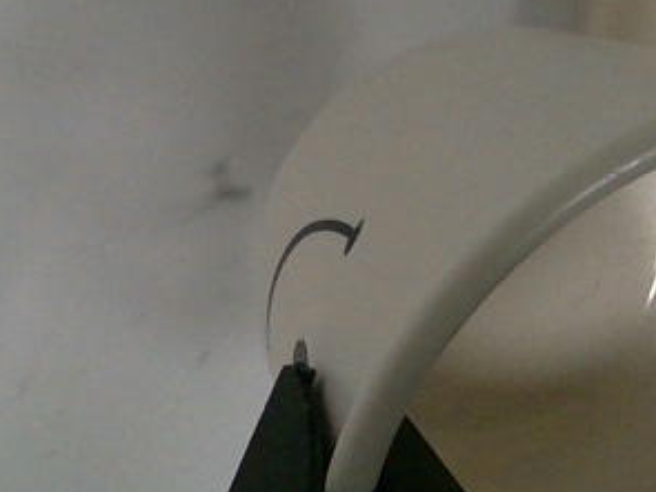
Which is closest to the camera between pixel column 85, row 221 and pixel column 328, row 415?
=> Pixel column 328, row 415
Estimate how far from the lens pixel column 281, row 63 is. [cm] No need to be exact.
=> Around 22 cm
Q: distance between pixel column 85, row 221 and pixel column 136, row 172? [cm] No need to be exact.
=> Around 2 cm
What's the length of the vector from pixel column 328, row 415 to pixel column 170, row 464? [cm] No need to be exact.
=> Around 14 cm
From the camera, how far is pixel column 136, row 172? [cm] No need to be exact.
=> Around 22 cm
